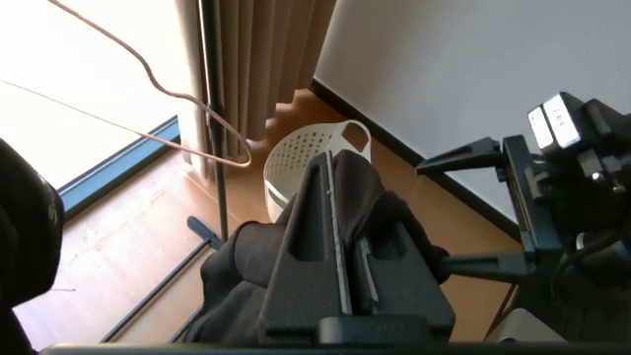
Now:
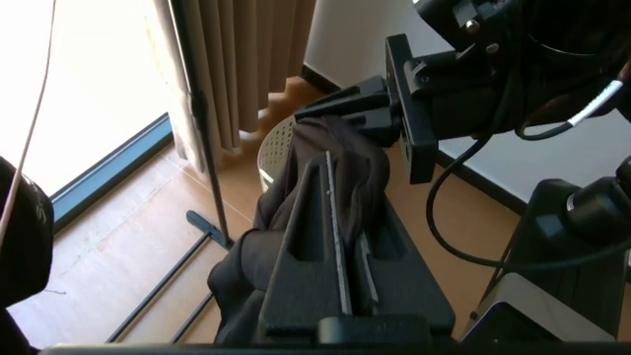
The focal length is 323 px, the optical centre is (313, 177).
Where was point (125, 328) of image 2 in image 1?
[119, 331]
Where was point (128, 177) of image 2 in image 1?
[131, 178]
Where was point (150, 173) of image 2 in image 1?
[153, 175]
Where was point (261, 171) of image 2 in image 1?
[267, 182]
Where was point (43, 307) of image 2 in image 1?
[36, 305]
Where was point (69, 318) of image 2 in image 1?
[61, 318]
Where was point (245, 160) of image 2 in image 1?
[250, 169]
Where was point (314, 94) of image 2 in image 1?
[322, 108]
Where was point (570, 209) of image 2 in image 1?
[580, 247]
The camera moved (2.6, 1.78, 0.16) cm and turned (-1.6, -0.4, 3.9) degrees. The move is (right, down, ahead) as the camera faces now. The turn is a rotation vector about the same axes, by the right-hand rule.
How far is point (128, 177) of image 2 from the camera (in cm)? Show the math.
Match in image 1: (131, 178)
Lens distortion: small
With the camera's turn undone = (131, 178) rotated by (1.6, 0.4, -3.9) degrees = (134, 181)
Parallax in x = 134 − 128 = 6 px, too small to triangulate
Estimated depth ≈ 133.1 cm
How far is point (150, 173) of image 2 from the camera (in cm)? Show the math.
Match in image 1: (153, 175)
Lens distortion: small
With the camera's turn undone = (153, 175) rotated by (1.6, 0.4, -3.9) degrees = (156, 177)
Parallax in x = 156 − 150 = 6 px, too small to triangulate
Estimated depth ≈ 135.3 cm
